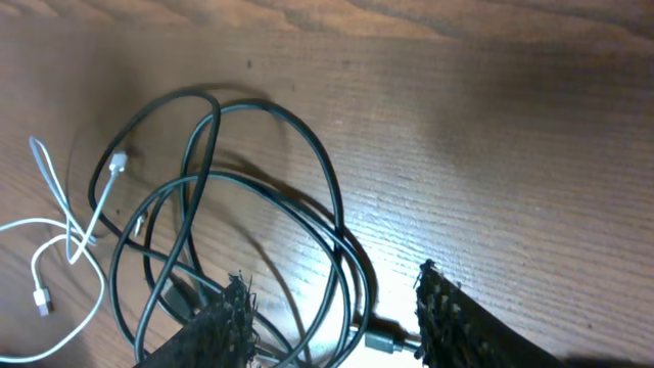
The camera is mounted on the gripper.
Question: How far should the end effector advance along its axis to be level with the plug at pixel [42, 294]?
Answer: 18.5 centimeters

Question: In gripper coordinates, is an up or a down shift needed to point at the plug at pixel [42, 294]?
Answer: down

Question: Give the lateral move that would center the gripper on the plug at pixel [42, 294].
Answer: left by 29.1 centimeters

